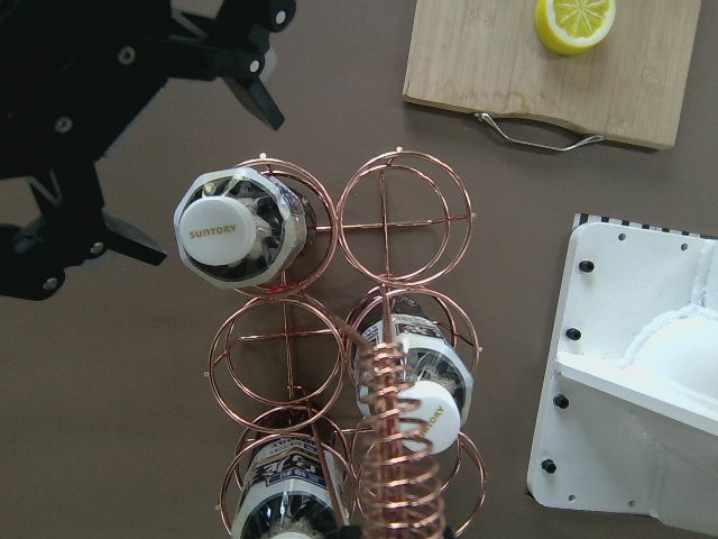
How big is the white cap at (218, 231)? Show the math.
True size ~ 3.5 cm
Opposite edges: (178, 231), (256, 231)
Size in pixels = 256 - 178 = 78 px
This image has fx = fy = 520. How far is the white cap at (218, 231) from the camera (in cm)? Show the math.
Depth = focal length * true size / size in pixels = 520 * 3.5 / 78 = 23.3 cm
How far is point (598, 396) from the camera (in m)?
0.449
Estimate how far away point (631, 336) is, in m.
0.453
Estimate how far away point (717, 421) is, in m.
0.322
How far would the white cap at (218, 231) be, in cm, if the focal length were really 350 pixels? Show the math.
Depth = focal length * true size / size in pixels = 350 * 3.5 / 78 = 15.7 cm
